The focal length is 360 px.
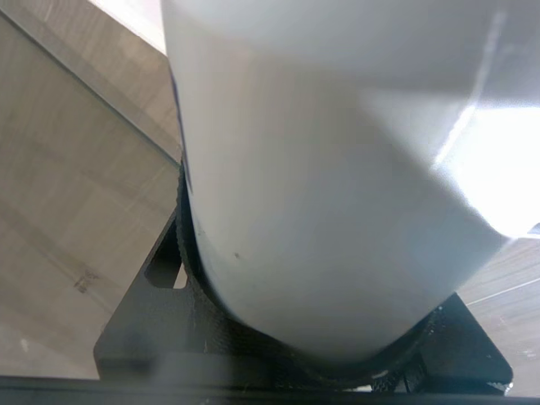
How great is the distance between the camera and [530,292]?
22.62 inches

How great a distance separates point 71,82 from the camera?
0.495 meters

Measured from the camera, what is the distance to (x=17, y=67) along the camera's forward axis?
491 mm

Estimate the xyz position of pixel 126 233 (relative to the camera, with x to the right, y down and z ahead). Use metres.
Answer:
(-0.256, 0.054, 0.632)

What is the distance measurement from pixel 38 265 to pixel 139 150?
0.380 m

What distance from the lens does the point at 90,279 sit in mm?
710

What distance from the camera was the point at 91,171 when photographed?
571 millimetres

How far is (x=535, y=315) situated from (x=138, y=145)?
68.2cm

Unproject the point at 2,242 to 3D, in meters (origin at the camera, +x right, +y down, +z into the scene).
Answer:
(-0.530, 0.079, 0.683)

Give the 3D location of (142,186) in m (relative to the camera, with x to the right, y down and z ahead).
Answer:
(-0.207, -0.026, 0.575)

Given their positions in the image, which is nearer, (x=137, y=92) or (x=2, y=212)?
(x=137, y=92)

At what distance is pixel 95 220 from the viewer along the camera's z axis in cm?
62.6

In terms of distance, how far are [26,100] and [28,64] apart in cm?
5.5

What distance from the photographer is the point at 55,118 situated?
1.729 feet

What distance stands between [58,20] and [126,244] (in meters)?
0.369

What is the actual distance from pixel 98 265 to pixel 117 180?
0.212 metres

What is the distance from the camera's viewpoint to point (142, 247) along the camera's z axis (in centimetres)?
64.5

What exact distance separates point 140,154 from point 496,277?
57.6 centimetres

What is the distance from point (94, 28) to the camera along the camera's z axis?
0.453 m

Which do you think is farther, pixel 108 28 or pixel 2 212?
pixel 2 212
